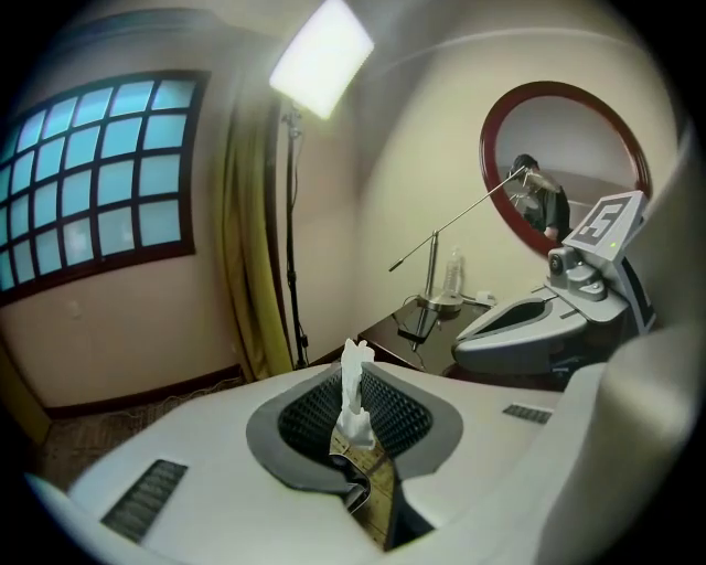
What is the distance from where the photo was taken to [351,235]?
3.698 feet

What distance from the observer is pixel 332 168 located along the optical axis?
0.910 m

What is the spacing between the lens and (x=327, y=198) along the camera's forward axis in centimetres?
94.1

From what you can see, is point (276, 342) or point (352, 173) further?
point (352, 173)

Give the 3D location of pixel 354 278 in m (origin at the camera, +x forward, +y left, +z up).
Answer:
(1.240, -0.036, 0.002)

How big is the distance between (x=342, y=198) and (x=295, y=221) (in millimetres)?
365

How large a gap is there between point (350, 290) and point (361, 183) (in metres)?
0.766

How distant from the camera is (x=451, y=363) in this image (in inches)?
12.82

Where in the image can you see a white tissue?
[354, 392]

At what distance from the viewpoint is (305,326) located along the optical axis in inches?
41.26

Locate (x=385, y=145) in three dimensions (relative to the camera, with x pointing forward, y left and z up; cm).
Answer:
(84.3, -21.7, 81.5)

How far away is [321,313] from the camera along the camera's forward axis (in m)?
1.120

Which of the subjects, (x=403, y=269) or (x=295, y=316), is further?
(x=403, y=269)

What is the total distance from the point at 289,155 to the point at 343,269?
793 millimetres

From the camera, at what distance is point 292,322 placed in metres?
0.936

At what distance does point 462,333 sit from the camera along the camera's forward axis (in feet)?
0.410

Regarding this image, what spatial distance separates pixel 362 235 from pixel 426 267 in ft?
1.602
